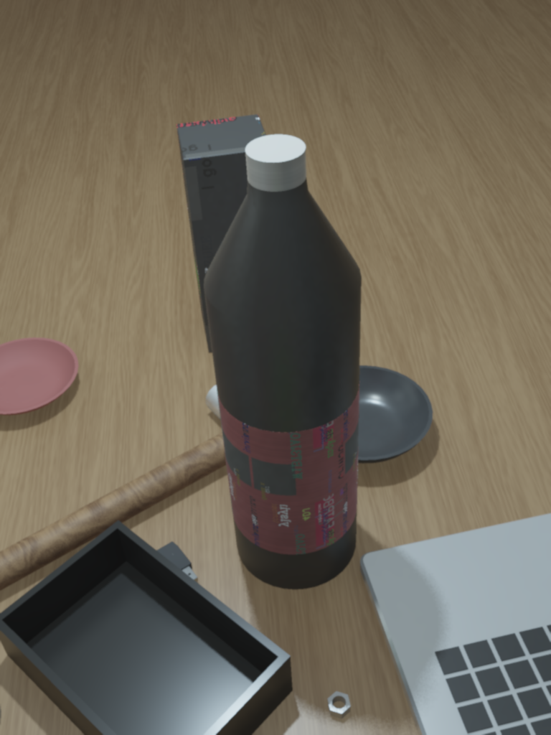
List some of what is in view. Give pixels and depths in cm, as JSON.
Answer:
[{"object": "bowl", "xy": [34, 373], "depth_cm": 77.8}, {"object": "nut", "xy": [341, 698], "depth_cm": 52.8}]

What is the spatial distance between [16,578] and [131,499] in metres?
0.10

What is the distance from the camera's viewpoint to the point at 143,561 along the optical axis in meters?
0.59

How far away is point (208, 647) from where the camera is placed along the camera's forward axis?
22.04 inches

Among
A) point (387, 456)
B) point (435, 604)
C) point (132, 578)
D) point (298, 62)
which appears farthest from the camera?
point (298, 62)

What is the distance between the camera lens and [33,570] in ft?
1.98

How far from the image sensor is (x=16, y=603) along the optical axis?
0.55 meters

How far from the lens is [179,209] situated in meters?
1.00

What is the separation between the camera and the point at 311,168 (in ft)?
3.47

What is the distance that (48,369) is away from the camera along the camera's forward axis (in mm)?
781

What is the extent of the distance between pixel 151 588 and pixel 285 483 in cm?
14.6

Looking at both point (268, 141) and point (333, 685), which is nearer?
point (268, 141)

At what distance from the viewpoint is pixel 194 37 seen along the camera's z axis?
142.1 centimetres

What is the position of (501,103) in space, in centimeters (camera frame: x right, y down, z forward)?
(31.1, -36.3, 117.1)

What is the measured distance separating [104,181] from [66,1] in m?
0.73

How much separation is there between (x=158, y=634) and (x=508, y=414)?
33.9 centimetres

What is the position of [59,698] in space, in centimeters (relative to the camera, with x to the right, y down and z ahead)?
(-13.0, 20.0, 51.5)

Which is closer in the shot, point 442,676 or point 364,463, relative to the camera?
point 442,676
